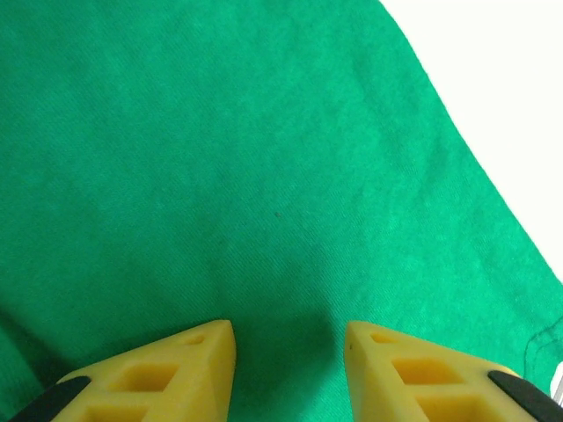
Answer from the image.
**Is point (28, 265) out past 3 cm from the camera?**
yes

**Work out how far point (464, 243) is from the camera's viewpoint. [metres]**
Roughly 0.127 m.

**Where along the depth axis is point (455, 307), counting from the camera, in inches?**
Approximately 4.9 in.

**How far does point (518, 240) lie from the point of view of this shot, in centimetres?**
The camera is 13.9 cm from point (518, 240).

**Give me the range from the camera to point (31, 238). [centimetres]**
Roughly 7.4 cm from the viewpoint.

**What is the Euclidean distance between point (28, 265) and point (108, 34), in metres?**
Just about 0.053 m.

